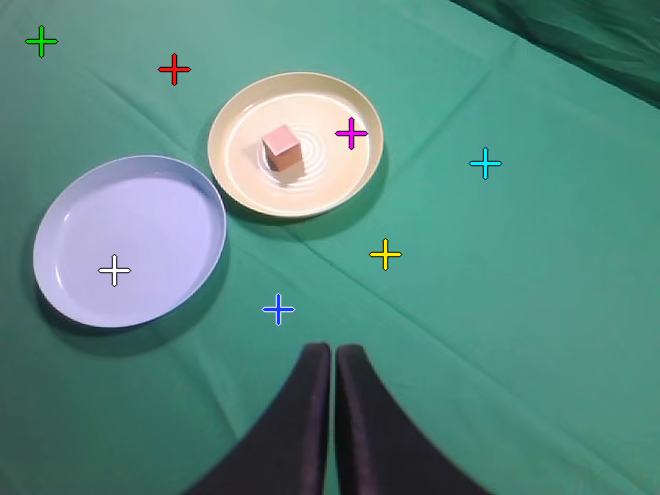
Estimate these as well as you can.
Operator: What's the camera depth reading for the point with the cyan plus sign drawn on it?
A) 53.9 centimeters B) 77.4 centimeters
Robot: A)
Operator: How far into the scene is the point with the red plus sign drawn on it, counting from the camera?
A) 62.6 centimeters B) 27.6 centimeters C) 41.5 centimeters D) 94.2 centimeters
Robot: A)
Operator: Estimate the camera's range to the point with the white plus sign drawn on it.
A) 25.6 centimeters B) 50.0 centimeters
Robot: B)
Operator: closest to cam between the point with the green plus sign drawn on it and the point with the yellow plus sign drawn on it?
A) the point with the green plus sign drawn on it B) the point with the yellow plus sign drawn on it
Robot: B)
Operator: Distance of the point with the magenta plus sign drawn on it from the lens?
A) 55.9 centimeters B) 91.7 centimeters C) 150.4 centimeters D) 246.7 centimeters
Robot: A)
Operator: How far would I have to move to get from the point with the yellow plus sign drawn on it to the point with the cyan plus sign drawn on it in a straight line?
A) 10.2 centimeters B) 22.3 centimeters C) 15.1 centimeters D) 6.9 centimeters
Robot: C)
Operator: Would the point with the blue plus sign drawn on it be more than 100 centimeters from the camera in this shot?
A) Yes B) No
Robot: B)
